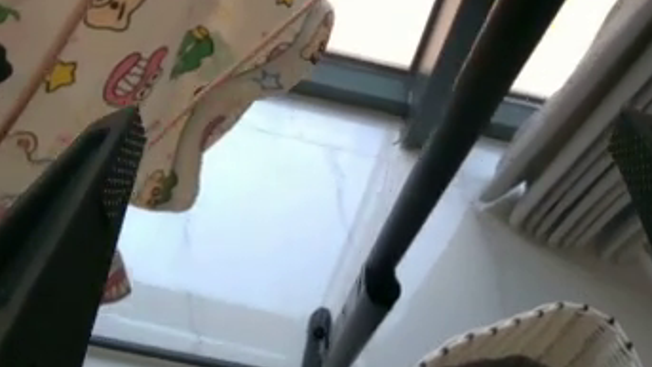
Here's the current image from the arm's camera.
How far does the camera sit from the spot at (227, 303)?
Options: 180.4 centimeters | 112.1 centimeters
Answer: 112.1 centimeters
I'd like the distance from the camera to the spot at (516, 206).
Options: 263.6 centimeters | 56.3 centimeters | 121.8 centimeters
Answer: 121.8 centimeters
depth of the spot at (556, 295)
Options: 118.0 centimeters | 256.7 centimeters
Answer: 118.0 centimeters
